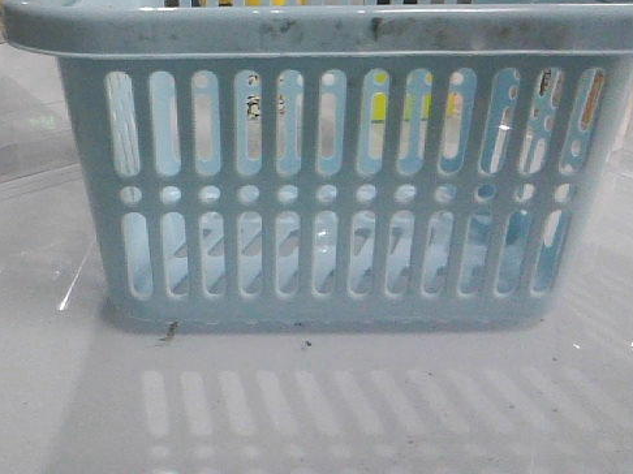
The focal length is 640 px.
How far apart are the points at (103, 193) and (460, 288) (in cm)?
19.2
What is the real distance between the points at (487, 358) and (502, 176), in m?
0.10
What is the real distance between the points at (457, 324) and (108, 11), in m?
0.25
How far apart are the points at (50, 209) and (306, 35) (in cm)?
30.3
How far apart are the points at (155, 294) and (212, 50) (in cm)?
14.6
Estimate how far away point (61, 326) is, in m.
0.36
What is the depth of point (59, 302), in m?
0.38
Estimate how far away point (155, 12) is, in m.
0.25
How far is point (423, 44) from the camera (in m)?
0.26
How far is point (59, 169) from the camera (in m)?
0.54
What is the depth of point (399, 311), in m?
0.34
